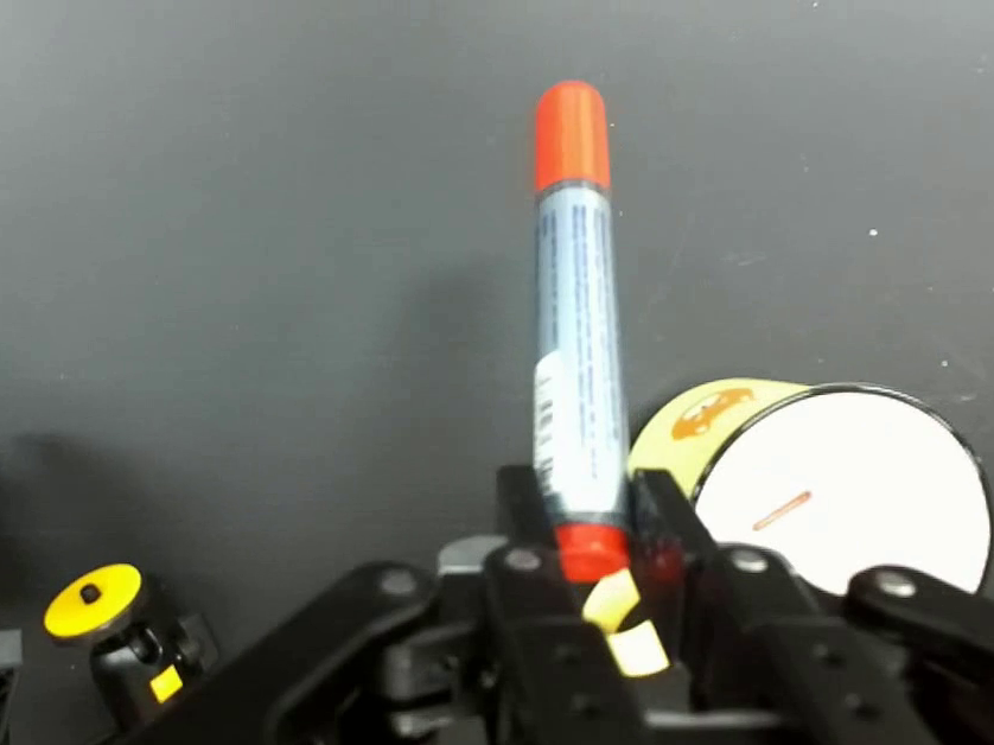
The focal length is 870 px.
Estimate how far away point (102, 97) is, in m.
0.310
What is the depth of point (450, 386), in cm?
33.3
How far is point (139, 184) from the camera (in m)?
0.315
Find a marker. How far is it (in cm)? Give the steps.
Pixel: (579, 395)
Endpoints: (539, 332), (617, 331)
Apparent size = sqrt((617 - 539)**2 + (332 - 331)**2) = 78 px
Real size ~ 1.6 cm
Depth = focal length * real size / apparent size = 870 * 1.6 / 78 = 17.8 cm
